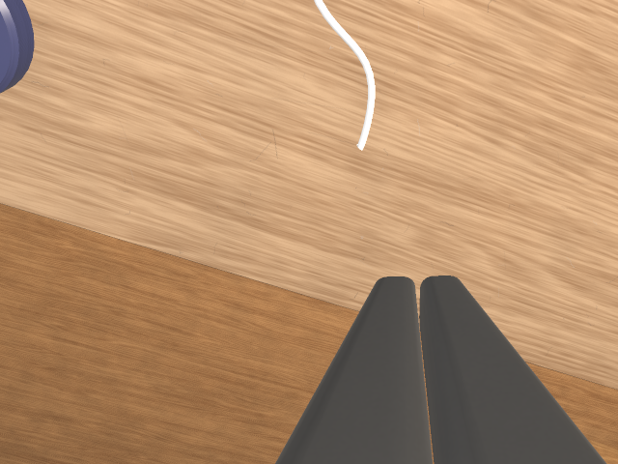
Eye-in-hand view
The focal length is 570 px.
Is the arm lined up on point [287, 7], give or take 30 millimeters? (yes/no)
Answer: No.
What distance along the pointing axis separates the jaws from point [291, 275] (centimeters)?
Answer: 26.8 centimeters.
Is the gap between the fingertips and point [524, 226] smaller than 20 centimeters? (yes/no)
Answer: No.
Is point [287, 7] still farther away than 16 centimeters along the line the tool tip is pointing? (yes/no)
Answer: Yes.
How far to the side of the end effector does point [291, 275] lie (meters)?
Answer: Left 0.070 meters.
